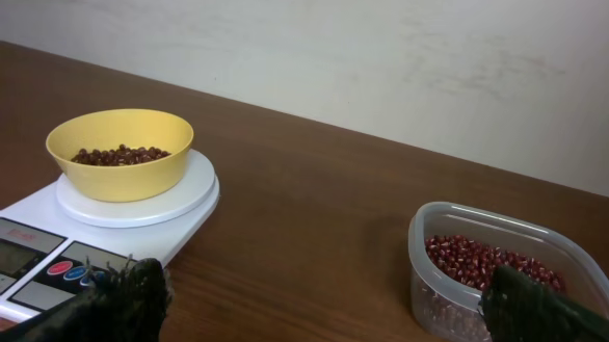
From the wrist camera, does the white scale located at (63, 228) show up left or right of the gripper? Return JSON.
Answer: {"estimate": "left"}
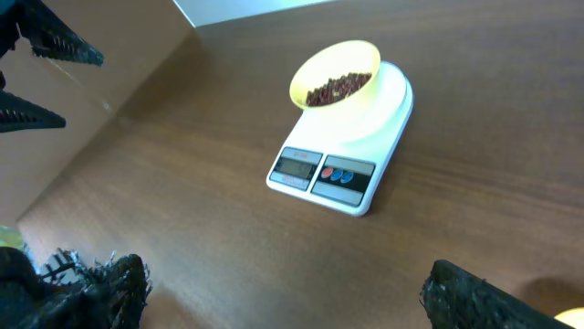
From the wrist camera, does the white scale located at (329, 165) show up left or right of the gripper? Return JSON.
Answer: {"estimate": "right"}
